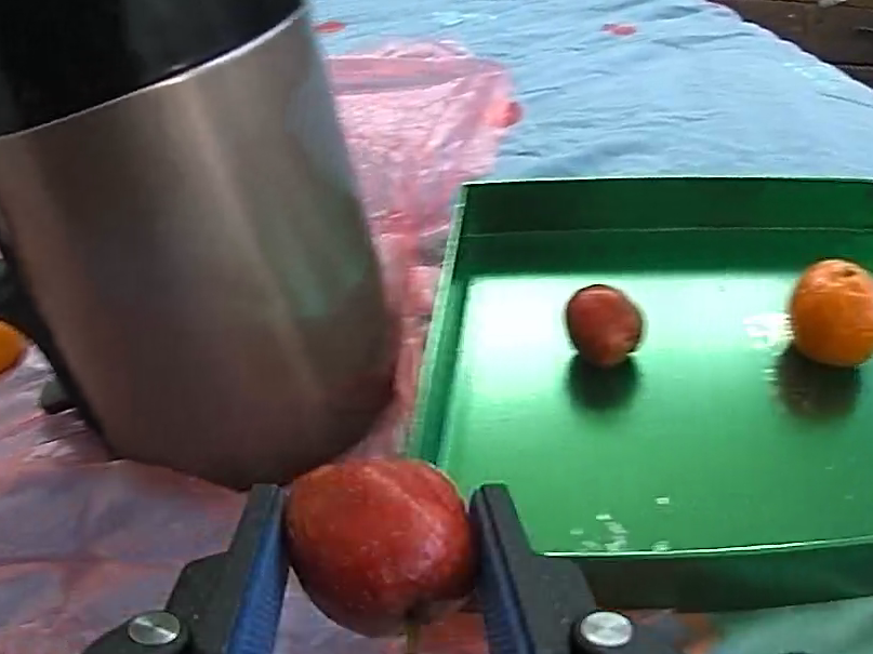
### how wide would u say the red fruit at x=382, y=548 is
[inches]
Roughly 1.2 inches.

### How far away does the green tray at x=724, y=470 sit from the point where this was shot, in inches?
8.3 inches, roughly.

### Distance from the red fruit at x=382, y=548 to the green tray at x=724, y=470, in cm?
It comes to 16.6 centimeters.

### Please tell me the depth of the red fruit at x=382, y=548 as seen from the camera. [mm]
Close to 99 millimeters.

